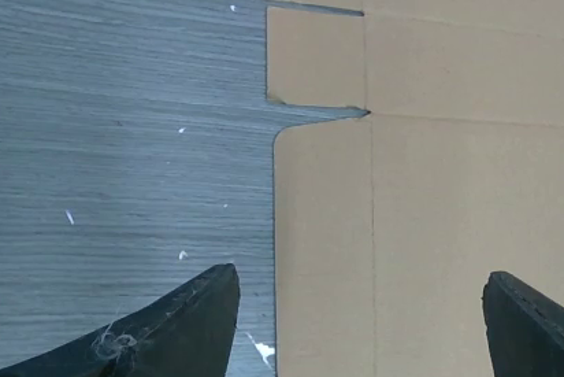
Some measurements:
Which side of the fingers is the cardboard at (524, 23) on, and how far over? right 0.109 m
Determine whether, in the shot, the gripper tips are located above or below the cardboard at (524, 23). below
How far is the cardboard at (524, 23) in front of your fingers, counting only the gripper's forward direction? 0.242 m
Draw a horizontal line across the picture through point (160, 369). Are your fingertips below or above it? above
